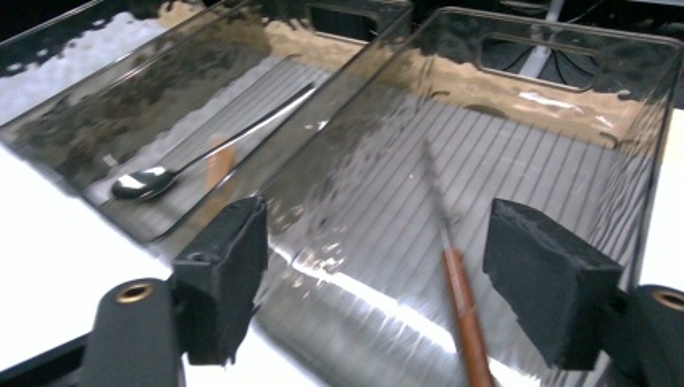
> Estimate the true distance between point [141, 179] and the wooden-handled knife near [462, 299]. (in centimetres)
around 24.8 cm
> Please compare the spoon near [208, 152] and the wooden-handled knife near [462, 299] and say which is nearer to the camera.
the wooden-handled knife
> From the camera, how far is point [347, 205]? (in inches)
around 9.9 in
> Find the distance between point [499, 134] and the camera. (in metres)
around 0.280 m
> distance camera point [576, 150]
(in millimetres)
around 260 mm
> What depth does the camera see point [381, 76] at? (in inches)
around 9.2 in
